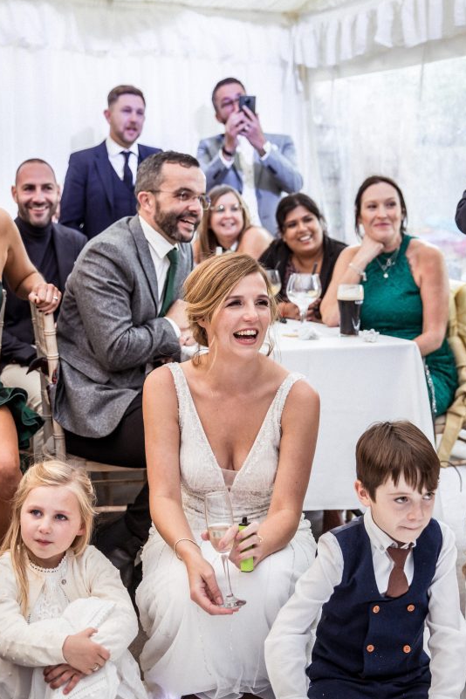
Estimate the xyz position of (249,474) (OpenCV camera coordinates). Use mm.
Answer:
(40, 308, 2285)

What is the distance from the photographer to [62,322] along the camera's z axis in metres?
3.03

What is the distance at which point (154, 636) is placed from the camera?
7.01 feet

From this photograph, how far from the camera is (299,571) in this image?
2.17m

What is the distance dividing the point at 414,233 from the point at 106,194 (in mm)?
1710

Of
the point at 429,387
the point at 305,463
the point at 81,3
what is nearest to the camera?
the point at 305,463

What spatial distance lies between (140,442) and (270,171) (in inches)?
127

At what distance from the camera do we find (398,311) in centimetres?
350

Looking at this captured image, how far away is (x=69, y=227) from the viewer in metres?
4.85

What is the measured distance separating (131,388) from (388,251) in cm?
121

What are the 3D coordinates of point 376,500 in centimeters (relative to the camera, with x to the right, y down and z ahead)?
(30, 31, 192)

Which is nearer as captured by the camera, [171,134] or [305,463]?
[305,463]

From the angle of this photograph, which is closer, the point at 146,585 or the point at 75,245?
the point at 146,585

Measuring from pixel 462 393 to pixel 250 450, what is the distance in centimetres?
141

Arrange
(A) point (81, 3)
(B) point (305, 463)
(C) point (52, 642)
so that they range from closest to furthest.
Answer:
1. (C) point (52, 642)
2. (B) point (305, 463)
3. (A) point (81, 3)

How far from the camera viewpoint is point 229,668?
6.84ft

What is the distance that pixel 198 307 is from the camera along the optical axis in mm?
2270

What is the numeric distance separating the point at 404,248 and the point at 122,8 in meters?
2.73

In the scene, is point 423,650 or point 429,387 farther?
point 429,387

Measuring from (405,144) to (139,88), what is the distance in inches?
64.1

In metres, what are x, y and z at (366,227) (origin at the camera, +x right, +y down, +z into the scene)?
(0.52, -0.47, 3.57)

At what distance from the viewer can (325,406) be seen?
2858 millimetres

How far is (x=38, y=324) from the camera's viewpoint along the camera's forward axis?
2.92 meters
